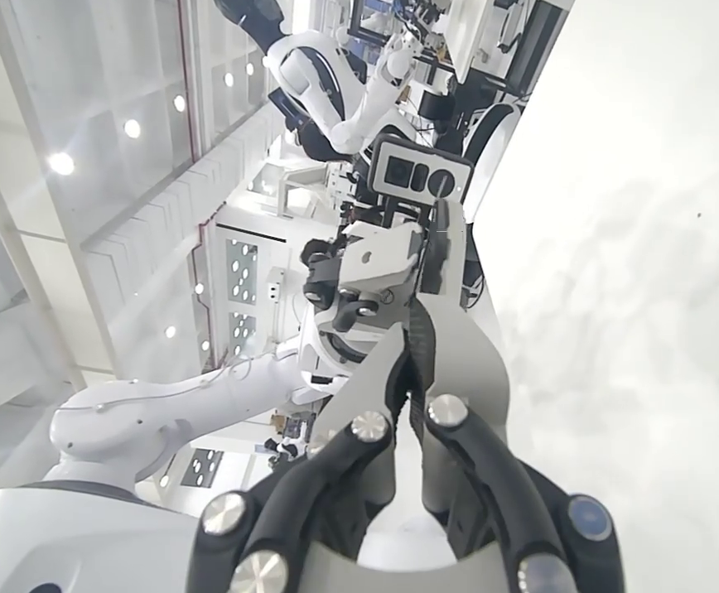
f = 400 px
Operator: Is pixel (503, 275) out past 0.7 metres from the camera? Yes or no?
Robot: No
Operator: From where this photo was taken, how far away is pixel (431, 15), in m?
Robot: 1.18
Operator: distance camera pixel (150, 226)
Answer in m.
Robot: 5.22
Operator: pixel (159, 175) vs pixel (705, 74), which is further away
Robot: pixel (159, 175)
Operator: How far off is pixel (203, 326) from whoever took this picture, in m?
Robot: 6.45
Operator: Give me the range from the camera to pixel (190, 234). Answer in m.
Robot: 5.81
